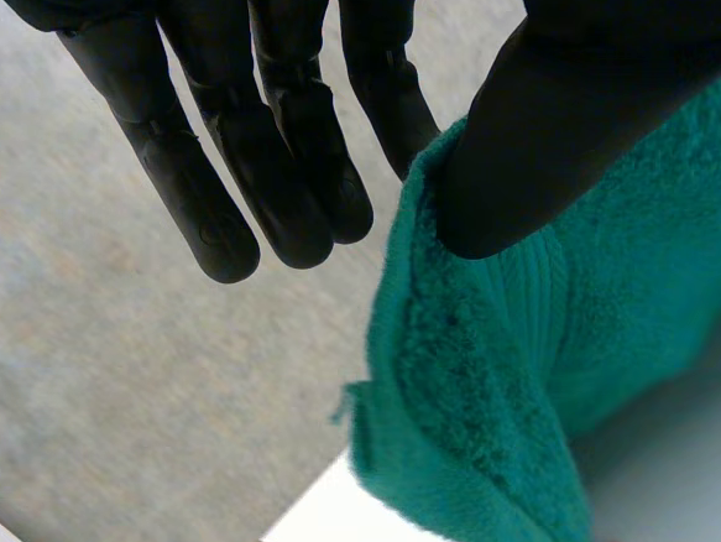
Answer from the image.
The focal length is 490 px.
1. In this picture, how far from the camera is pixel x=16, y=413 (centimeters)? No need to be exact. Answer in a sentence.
Pixel x=16, y=413 has a depth from the camera of 59 centimeters.
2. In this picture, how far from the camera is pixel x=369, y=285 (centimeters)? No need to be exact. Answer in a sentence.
Pixel x=369, y=285 has a depth from the camera of 71 centimeters.
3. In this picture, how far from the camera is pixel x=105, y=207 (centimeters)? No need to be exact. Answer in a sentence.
Pixel x=105, y=207 has a depth from the camera of 62 centimeters.
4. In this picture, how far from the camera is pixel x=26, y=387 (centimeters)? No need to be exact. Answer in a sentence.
Pixel x=26, y=387 has a depth from the camera of 60 centimeters.
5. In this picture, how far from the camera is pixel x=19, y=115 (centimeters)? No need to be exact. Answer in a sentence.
Pixel x=19, y=115 has a depth from the camera of 60 centimeters.
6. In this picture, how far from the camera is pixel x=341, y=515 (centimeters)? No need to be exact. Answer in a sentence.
Pixel x=341, y=515 has a depth from the camera of 55 centimeters.
